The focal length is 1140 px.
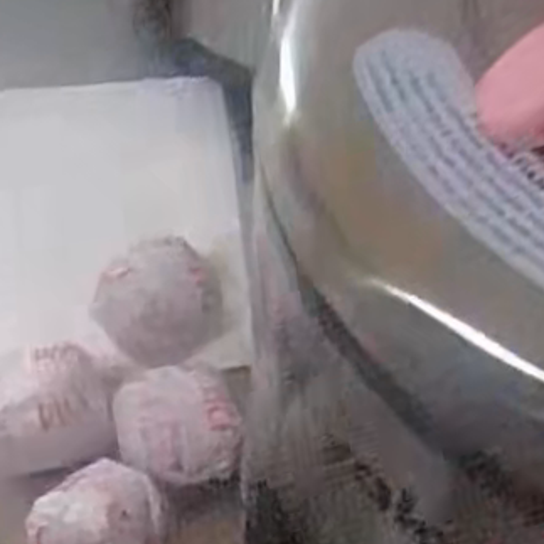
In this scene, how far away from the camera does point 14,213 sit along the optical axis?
89.9cm

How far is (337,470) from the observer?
1.788 ft

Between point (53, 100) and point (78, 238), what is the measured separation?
0.118 m

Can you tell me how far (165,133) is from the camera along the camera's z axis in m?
0.875

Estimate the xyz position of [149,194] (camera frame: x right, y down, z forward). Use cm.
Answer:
(-9.7, -6.0, 89.9)

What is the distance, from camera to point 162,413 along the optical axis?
2.122ft

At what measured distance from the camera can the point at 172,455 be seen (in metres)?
0.631

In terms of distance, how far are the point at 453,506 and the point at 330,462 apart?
6.2 cm

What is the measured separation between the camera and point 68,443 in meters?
0.645

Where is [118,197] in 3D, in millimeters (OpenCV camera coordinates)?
(-120, -58, 898)

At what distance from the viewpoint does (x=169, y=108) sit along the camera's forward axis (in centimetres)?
86.2

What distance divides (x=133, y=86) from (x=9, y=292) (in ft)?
0.669

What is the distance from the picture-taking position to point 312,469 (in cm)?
54.7

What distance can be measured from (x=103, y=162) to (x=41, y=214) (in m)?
0.068

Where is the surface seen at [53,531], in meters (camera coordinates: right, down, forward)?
(-0.114, 0.135, 0.581)

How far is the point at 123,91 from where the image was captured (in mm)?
850

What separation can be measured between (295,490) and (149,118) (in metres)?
0.400
